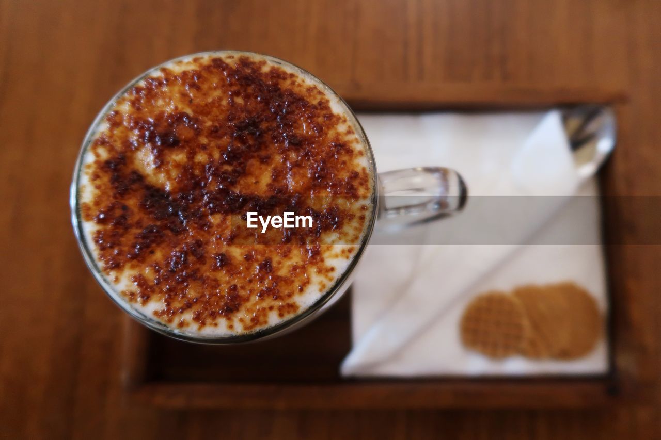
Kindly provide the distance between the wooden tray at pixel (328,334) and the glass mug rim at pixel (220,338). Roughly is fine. ~7 cm
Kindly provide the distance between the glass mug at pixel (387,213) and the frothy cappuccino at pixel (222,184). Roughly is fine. ~6 cm
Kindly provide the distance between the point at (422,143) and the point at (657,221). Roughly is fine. ~10 cm
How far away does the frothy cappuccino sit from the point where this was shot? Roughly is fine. ~16 cm
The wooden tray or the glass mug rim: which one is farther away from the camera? the wooden tray
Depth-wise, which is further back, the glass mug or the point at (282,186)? the glass mug
